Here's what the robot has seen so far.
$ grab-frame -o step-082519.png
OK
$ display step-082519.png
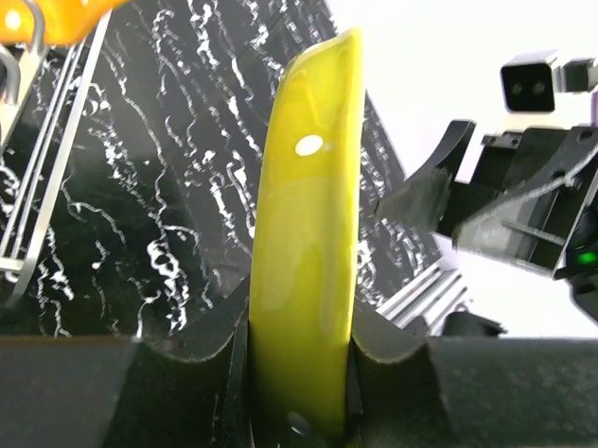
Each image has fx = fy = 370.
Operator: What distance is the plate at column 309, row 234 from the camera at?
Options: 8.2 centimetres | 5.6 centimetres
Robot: 8.2 centimetres
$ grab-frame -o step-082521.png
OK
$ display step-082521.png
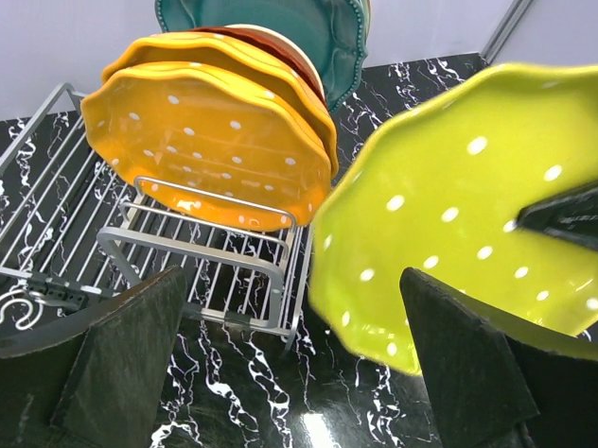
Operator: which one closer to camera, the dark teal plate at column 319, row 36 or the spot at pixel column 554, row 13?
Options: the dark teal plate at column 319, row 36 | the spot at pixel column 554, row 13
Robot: the dark teal plate at column 319, row 36
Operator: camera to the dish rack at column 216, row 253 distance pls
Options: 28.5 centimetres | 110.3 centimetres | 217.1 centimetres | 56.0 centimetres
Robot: 28.5 centimetres
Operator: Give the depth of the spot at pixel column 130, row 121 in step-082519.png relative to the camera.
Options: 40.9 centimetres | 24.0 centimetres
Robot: 40.9 centimetres
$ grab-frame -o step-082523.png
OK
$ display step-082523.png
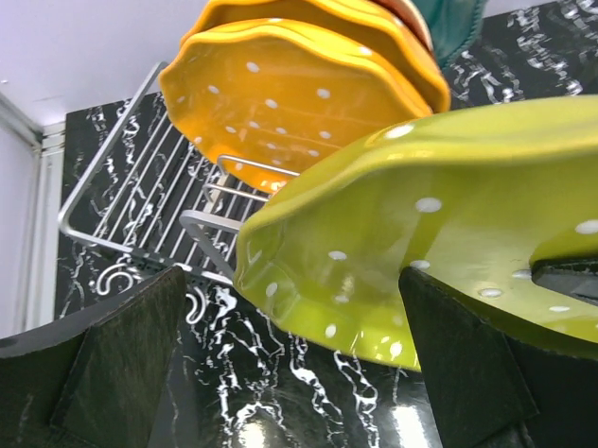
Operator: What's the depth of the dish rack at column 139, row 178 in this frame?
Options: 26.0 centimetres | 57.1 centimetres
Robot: 57.1 centimetres
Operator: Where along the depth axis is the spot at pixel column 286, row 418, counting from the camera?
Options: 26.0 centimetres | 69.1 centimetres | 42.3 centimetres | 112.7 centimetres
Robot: 42.3 centimetres
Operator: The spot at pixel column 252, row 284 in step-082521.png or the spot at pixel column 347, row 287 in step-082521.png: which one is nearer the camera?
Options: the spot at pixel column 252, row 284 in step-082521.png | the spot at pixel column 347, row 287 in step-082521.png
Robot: the spot at pixel column 347, row 287 in step-082521.png
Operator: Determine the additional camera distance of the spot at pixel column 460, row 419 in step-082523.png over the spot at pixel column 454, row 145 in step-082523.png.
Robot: 2.0 centimetres.
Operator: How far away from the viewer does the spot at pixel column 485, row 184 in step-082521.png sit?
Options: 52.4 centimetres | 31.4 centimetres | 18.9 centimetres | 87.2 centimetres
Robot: 18.9 centimetres
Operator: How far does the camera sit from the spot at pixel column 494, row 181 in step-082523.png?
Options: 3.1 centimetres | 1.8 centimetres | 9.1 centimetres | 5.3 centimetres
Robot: 9.1 centimetres
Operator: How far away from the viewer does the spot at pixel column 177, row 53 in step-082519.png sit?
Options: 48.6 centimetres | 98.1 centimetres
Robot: 48.6 centimetres
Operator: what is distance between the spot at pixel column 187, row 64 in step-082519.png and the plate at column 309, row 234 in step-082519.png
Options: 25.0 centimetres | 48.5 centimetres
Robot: 48.5 centimetres
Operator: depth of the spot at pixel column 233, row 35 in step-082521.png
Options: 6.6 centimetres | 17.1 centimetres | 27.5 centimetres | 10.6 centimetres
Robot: 27.5 centimetres
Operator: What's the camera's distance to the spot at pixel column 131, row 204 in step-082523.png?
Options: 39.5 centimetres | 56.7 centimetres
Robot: 56.7 centimetres
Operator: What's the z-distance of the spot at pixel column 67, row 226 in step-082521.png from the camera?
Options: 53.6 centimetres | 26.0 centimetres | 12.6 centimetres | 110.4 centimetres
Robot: 53.6 centimetres
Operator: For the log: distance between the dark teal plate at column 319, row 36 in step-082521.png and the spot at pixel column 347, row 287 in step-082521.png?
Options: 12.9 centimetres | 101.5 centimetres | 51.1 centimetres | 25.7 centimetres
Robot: 25.7 centimetres
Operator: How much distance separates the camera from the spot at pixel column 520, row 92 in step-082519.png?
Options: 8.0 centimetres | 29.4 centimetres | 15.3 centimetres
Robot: 29.4 centimetres
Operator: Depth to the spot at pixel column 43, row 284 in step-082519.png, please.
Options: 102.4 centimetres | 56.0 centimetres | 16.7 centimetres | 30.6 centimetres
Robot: 30.6 centimetres
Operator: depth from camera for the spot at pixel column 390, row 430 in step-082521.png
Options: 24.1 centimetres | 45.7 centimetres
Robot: 45.7 centimetres
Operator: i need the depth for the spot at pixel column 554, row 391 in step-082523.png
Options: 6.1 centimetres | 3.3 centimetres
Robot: 6.1 centimetres
